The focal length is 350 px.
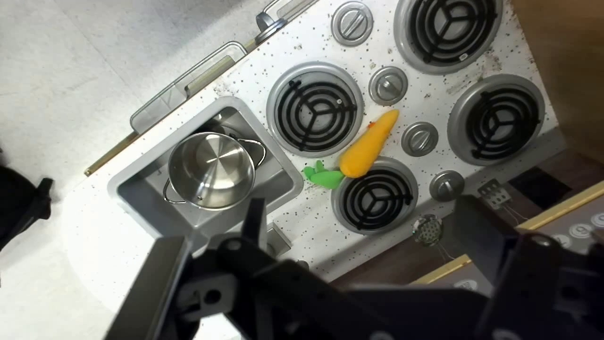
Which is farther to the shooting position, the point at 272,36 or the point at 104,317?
the point at 104,317

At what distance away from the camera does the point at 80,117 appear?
1.02 metres

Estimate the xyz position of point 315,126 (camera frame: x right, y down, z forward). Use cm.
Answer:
(2.0, -6.2, 48.9)

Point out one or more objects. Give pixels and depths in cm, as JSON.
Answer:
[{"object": "pot", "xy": [213, 170], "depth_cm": 53.3}, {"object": "carrot plush toy", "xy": [366, 148], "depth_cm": 47.9}]

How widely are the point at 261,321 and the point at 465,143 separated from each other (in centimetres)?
47.0

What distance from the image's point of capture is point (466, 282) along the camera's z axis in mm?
254

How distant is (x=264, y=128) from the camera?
1.600 ft

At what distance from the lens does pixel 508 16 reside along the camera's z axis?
42.8 cm

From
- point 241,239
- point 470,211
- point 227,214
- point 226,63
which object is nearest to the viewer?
point 241,239

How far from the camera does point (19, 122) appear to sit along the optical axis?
1.02 meters

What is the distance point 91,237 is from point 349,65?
0.47 m

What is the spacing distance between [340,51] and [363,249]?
0.32 m

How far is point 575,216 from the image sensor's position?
242 millimetres

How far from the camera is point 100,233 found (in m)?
0.54

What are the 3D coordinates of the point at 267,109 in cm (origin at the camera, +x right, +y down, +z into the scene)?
(-4.7, -8.4, 47.4)

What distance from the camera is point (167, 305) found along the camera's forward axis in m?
0.09

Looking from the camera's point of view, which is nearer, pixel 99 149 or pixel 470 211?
pixel 470 211

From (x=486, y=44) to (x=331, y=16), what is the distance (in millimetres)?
198
